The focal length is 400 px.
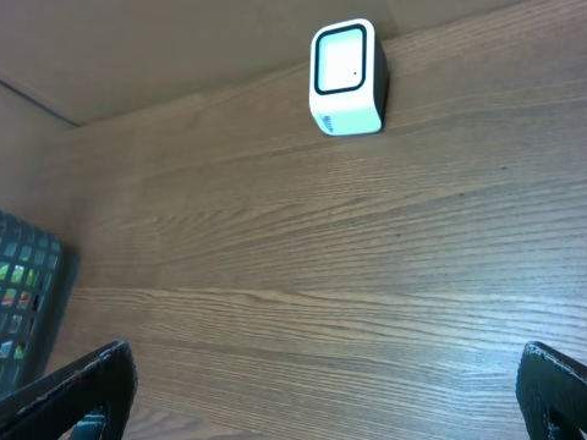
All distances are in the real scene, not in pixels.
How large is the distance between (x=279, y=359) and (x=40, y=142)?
90.3 centimetres

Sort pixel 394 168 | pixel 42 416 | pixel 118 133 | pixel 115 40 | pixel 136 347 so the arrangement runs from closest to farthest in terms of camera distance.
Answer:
pixel 42 416 → pixel 394 168 → pixel 136 347 → pixel 115 40 → pixel 118 133

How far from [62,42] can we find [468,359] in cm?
82.9

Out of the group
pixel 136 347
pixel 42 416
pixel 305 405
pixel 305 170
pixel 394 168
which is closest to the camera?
pixel 42 416

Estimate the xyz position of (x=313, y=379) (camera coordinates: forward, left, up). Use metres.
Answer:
(0.440, -0.023, -0.177)

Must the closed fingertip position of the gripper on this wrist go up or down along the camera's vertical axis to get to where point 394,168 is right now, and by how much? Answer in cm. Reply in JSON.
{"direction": "up", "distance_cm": 9.9}

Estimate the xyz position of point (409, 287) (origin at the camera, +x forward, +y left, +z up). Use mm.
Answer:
(420, -126, -73)

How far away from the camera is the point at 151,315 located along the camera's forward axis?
60.8cm

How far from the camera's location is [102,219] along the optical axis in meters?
0.77

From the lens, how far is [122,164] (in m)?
0.81

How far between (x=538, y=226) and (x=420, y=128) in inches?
7.29

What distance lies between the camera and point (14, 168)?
0.98 meters

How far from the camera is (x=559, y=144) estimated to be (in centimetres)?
39.1

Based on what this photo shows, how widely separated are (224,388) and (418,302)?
0.26 meters

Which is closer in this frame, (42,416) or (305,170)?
(42,416)

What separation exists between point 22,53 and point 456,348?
92.0 cm

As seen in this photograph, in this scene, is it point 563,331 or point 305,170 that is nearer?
point 563,331

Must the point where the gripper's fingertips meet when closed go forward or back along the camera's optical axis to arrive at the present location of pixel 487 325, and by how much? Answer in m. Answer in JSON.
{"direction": "forward", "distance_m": 0.273}

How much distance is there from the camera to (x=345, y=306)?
0.45 meters

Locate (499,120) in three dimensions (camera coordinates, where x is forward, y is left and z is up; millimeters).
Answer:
(436, -237, 114)

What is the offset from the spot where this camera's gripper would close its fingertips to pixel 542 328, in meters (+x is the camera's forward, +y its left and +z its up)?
(0.248, -0.220, -0.064)

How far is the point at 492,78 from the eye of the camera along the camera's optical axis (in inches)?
18.08

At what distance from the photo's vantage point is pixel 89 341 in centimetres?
65.7

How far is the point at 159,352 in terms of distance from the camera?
1.877 ft

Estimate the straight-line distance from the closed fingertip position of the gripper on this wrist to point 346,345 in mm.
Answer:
359

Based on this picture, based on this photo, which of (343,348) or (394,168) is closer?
(343,348)

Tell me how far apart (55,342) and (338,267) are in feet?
1.74
